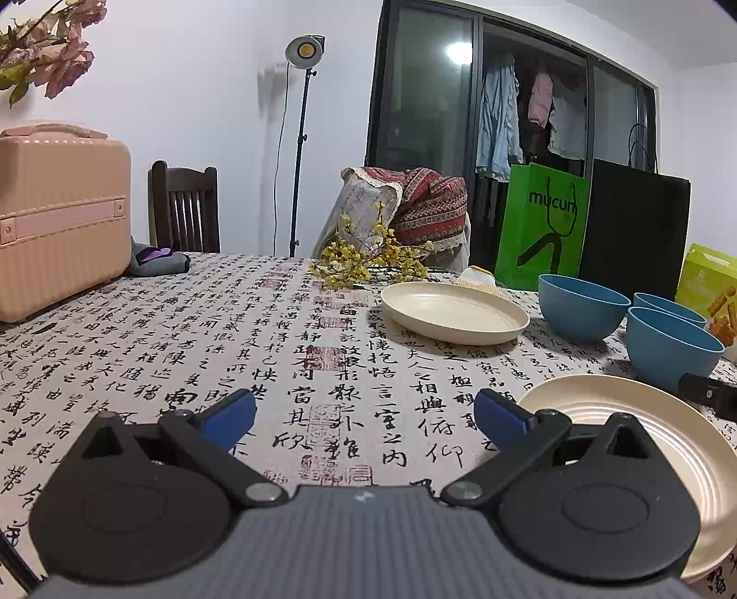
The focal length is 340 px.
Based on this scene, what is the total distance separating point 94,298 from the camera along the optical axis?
0.40 metres

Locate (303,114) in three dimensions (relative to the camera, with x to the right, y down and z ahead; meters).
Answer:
(-0.327, -1.017, 1.600)

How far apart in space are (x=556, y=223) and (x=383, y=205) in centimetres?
57.4

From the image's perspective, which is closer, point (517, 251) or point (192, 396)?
point (192, 396)

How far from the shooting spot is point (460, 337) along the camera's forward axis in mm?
363

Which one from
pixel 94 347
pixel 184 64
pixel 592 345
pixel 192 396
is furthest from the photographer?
pixel 184 64

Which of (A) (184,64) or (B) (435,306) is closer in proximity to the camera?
(B) (435,306)

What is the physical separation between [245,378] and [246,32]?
162.6 cm

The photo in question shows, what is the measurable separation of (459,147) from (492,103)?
0.86 meters

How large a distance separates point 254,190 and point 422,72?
1.31 meters

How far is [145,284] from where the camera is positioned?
481mm

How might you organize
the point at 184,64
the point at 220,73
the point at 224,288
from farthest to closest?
the point at 220,73, the point at 184,64, the point at 224,288

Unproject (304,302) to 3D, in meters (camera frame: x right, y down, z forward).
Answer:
(-0.085, -0.006, 0.475)

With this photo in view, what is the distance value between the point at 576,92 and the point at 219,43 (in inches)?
118.36

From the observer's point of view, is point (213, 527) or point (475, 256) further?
point (475, 256)

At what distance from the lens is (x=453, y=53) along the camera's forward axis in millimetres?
1776

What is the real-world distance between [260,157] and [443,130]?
3.772 ft

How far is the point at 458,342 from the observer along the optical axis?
368 millimetres

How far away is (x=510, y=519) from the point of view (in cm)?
4.7

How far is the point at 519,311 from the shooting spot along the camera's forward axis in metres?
0.44

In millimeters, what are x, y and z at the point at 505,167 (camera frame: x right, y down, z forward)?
(1141, -1138, 2476)

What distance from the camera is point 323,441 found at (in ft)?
0.69

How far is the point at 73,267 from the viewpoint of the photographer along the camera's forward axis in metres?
0.36
